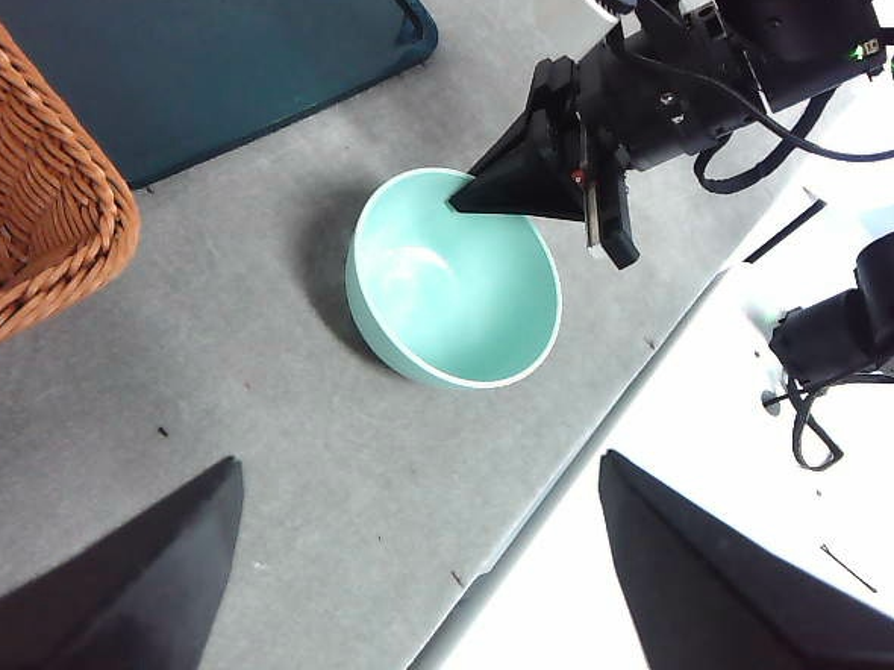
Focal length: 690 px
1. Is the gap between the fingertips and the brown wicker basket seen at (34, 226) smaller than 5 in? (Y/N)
N.
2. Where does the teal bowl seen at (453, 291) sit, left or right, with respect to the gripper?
Right.
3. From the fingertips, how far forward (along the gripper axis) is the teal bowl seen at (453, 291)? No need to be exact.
28 cm.
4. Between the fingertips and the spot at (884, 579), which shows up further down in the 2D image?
The spot at (884, 579).
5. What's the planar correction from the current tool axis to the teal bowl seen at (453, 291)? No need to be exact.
2 cm right; 6 cm down.
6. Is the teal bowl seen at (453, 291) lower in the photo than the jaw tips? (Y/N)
N.
